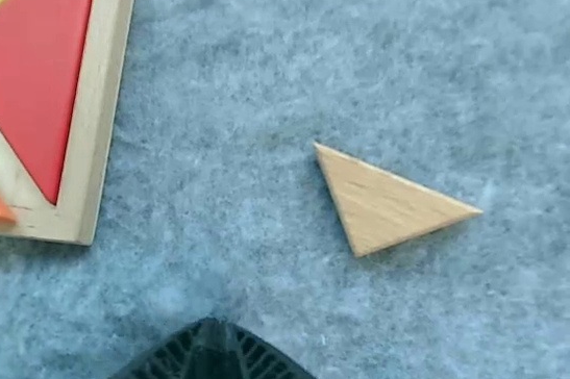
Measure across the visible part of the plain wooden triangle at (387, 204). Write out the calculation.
Real span ≈ 2.3 cm
Edge pixels: (366, 255), (399, 176)
Span in pixels = √((399 − 366)² + (255 − 176)²) = 86 px
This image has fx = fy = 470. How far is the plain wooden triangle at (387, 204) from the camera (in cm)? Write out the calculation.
Depth = focal length × real span / span in pixels = 470 × 2.3 / 86 = 12.6 cm
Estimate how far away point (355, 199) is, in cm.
12.6
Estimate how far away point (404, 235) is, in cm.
12.2
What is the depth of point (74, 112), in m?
0.15
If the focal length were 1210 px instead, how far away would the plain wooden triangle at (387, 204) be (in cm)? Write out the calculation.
Depth = focal length × real span / span in pixels = 1210 × 2.3 / 86 = 32.4 cm
